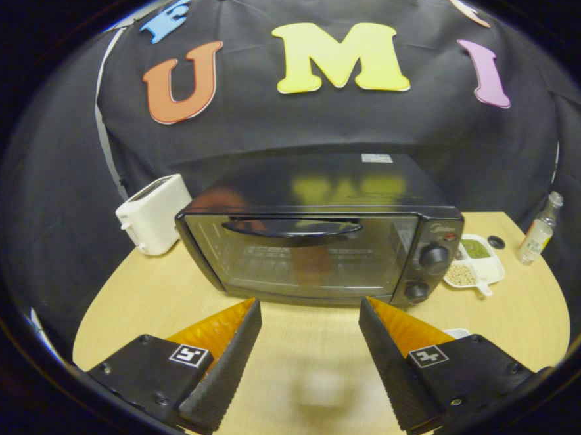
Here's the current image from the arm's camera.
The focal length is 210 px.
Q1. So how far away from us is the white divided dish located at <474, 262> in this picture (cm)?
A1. 28.3 centimeters

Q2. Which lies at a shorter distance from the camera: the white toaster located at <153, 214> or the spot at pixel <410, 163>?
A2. the spot at pixel <410, 163>

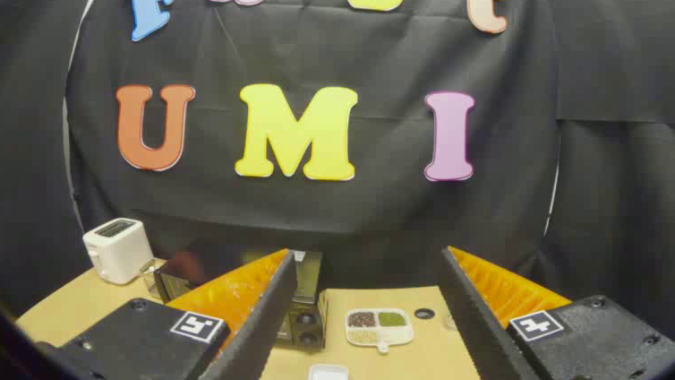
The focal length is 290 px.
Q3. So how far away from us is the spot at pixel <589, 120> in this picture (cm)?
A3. 63.0 centimeters

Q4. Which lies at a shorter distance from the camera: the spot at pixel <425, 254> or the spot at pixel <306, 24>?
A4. the spot at pixel <306, 24>

